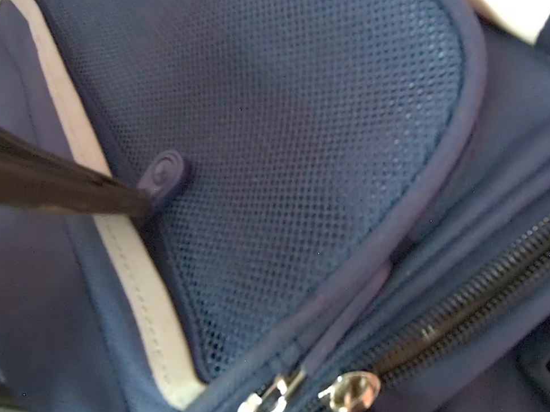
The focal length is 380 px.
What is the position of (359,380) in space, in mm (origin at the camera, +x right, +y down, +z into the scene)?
(19, 36, 82)

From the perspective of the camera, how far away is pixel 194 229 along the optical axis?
115 millimetres

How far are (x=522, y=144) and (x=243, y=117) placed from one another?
0.076 meters

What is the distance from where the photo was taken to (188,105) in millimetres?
131

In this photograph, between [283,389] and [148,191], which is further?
[148,191]

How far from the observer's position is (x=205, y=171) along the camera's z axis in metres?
0.119

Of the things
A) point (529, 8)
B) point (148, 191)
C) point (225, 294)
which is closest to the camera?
point (529, 8)

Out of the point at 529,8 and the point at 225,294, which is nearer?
the point at 529,8

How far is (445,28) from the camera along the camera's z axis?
0.085 m

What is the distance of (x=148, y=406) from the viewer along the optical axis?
0.346 feet

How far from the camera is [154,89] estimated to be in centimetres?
14.3

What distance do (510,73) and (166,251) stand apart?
3.99 inches

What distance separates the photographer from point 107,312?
0.120m

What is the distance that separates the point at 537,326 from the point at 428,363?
3.3 cm

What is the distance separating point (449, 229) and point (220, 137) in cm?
7.1

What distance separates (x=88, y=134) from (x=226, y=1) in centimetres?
6.8

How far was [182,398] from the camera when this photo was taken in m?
0.100

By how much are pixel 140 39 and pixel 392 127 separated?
11.0cm

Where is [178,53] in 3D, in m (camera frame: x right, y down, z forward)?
(-0.031, -0.048, 0.141)

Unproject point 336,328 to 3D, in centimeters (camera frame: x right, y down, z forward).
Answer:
(1.5, 2.7, 8.7)

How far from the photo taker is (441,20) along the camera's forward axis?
0.087 m

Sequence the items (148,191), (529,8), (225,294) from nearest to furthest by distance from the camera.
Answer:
(529,8), (225,294), (148,191)

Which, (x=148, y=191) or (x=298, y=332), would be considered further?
(x=148, y=191)
